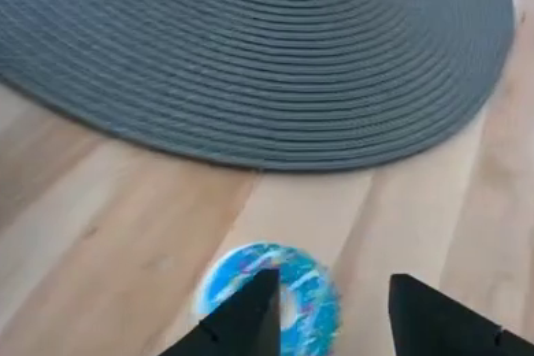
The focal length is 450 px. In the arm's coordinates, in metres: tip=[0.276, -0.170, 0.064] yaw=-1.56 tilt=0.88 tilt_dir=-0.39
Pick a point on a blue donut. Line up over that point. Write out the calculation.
Blue donut: pixel (318, 306)
Going straight down, the gripper lands at: (258, 333)
Error right in the image ≈ 0.013 m
Error up in the image ≈ 0.007 m
Image right, in the arm's axes = (cos(yaw), sin(yaw)) = (cos(-1.56), sin(-1.56)) = (0.011, -1.000)
Image up, in the arm's axes = (-sin(yaw), cos(yaw)) = (1.000, 0.011)
Move = error right * image right + error up * image up = 0.013 * (0.011, -1.000) + 0.007 * (1.000, 0.011) = (0.007, -0.013) m
Target = tip + move = (0.276, -0.170) + (0.007, -0.013) = (0.283, -0.183) m
Length of the move = sqrt(0.007^2 + (-0.013)^2) = 0.015 m
Lined up before moving (within 0.02 m)? 0.015 < 0.02, so yes
